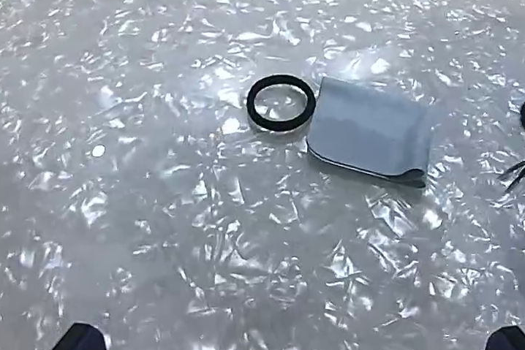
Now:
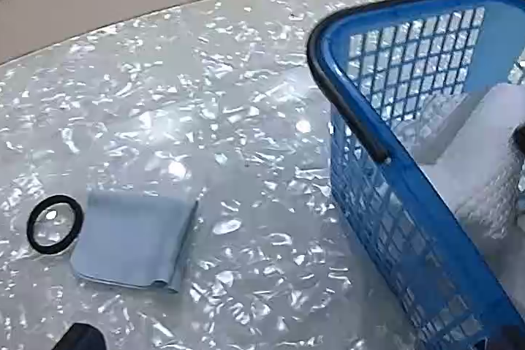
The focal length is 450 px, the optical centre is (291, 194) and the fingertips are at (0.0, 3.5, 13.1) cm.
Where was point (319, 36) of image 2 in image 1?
out of view
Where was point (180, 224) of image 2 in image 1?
[425, 123]
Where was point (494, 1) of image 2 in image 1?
out of view
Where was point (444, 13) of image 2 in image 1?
out of view
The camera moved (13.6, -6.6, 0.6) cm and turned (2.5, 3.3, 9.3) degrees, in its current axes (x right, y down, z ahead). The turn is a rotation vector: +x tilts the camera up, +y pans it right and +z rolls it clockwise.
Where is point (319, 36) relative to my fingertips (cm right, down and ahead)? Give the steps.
In image 1: out of view, so can't triangulate
Depth by eye ≈ 21.2 cm
Right of the camera ≈ 1.4 cm
Down from the camera ≈ -7.8 cm
Offset = (right, down, depth) − fingertips = (1.4, -7.8, 21.2) − (0.0, 3.5, 13.1) = (1.4, -11.3, 8.1) cm
If I closed now, would that point be between the fingertips? no
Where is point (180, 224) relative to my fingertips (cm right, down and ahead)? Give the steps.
In image 1: (425, 123)
Lens distortion: small
With the camera's turn undone = (425, 123) rotated by (-2.5, -3.3, -9.3) degrees = (385, 126)
Disparity in x = 385 − 180 = 205 px
Pixels from centre = 385 − 291 = 94 px
Depth = (focal length × move right − pixels from centre × move ahead) ÷ disparity = (450 × 13.6 − 94 × 0.6) ÷ 205 = (6120 − 56.4) ÷ 205 = 6063.6 ÷ 205 = 29.6 cm
Right of the camera = (x − centre x) × depth ÷ focal length = (180 − 291) × 29.6 ÷ 450 = -7.3 cm
Down from the camera = (y − centre y) × depth ÷ focal length = (224 − 194) × 29.6 ÷ 450 = 2.0 cm
Offset = (right, down, depth) − fingertips = (-7.3, 2.0, 29.6) − (0.0, 3.5, 13.1) = (-7.3, -1.5, 16.5) cm
If I closed now, would that point be between the fingertips? no
